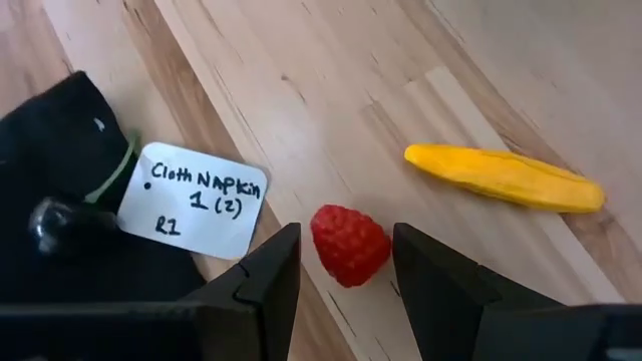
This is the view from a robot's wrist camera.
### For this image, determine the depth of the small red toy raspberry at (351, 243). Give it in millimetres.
~101 mm

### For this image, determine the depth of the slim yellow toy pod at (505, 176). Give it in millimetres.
~107 mm

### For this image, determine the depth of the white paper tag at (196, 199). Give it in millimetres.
~121 mm

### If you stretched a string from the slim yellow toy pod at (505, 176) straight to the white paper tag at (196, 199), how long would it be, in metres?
~0.109 m

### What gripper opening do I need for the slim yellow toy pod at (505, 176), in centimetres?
~1.6 cm

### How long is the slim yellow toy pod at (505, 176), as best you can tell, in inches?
~2.6 in

